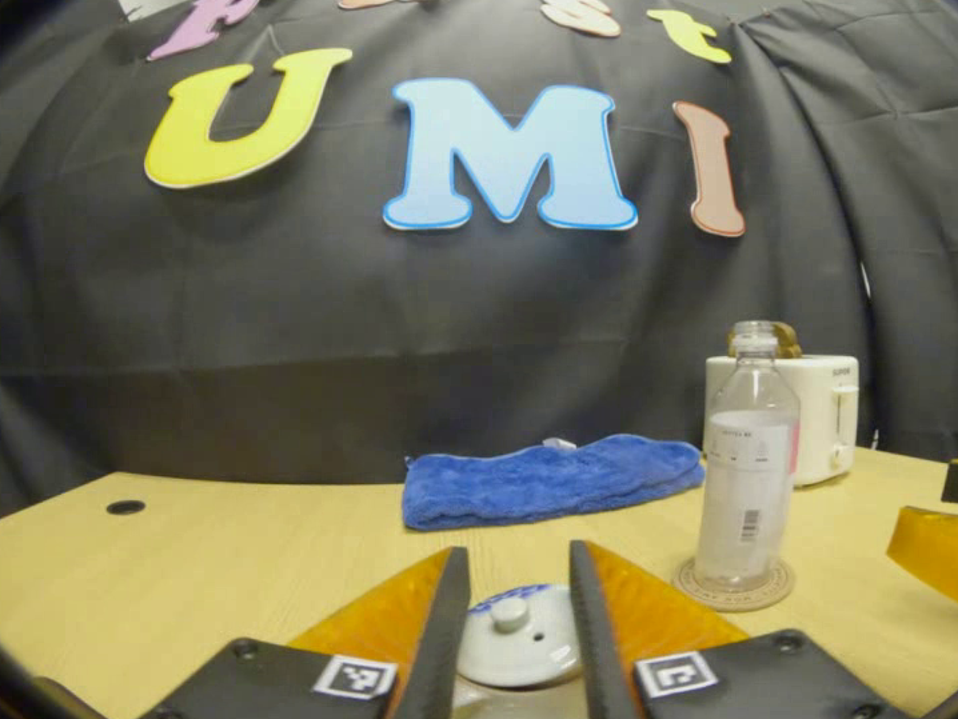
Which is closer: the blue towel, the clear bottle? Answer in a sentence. From the camera's viewpoint, the closer of the blue towel and the clear bottle is the clear bottle.
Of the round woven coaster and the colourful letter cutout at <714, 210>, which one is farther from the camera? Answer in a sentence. Ranking the colourful letter cutout at <714, 210> and the round woven coaster by depth, the farther comes out as the colourful letter cutout.
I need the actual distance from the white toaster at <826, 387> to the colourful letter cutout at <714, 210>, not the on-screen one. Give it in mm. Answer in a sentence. As the crow flies, the white toaster at <826, 387> to the colourful letter cutout at <714, 210> is 456 millimetres.
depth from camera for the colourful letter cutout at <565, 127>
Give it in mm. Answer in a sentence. Seen from the camera, the colourful letter cutout at <565, 127> lies at a depth of 603 millimetres.
